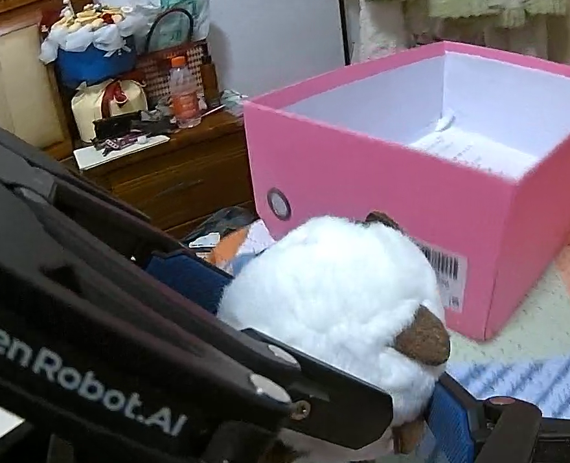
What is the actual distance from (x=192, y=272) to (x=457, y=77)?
1.416ft

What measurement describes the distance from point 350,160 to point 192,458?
0.224m

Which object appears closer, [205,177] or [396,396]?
[396,396]

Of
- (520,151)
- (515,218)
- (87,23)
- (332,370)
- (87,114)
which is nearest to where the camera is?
(332,370)

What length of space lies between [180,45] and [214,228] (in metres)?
0.534

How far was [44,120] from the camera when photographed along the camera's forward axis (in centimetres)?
109.4

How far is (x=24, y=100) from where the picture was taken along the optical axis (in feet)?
3.457

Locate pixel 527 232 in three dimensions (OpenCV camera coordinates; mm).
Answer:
(132, -1, 241)

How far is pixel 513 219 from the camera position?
21.6 centimetres

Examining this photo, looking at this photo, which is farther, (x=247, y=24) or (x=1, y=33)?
(x=247, y=24)

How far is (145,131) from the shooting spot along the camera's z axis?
1.091m

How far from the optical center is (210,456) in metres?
0.069

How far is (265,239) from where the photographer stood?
38.4cm

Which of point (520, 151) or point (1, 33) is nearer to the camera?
point (520, 151)

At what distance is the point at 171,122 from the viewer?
112.3cm

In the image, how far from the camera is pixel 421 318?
126 millimetres

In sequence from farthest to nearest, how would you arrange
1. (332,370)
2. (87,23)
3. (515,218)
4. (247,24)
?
(247,24), (87,23), (515,218), (332,370)

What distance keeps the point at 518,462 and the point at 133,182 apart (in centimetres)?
108.6

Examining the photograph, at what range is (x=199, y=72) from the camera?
1155 millimetres

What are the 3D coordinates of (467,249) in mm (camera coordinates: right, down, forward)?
(94, 9, 238)

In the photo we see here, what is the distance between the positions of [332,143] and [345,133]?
0.046 feet

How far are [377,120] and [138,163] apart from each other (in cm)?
74.3

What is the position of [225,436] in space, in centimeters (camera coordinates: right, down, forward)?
(-1.0, 3.1, 7.0)
